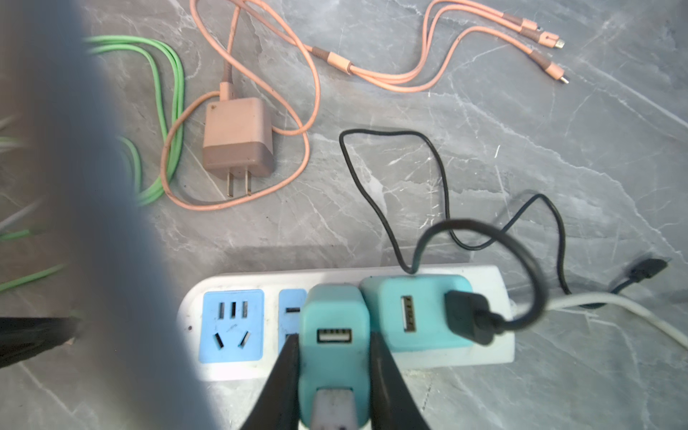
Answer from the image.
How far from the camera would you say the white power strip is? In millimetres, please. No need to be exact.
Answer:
140 mm from the camera.
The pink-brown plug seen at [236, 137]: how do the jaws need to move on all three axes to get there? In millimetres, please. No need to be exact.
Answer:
It's 67 mm left, 57 mm up and 98 mm forward.
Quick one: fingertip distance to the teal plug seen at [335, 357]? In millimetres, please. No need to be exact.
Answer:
I estimate 12 mm.
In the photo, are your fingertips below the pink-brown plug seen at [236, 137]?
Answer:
Yes.
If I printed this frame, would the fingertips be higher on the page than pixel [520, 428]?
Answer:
Yes.
